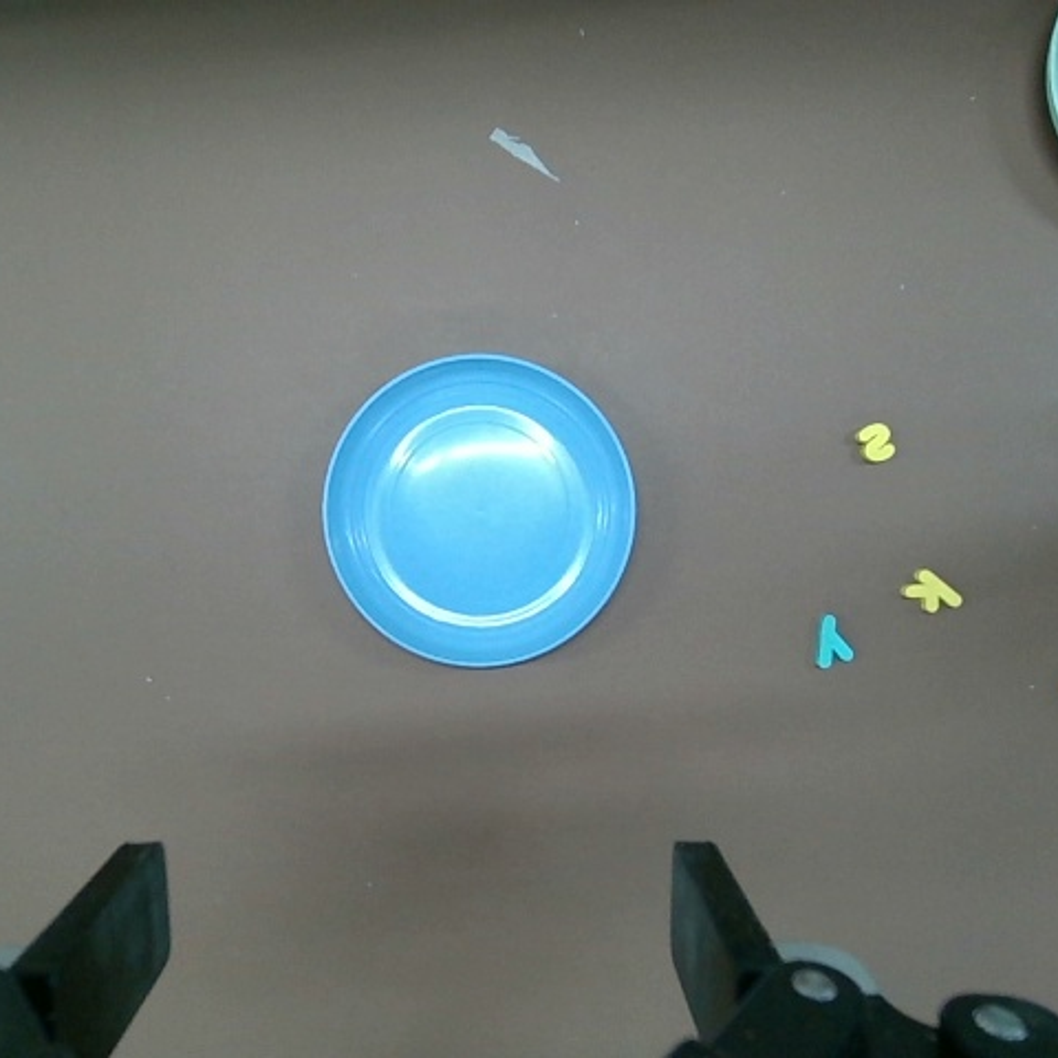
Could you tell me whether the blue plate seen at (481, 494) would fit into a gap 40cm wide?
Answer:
Yes.
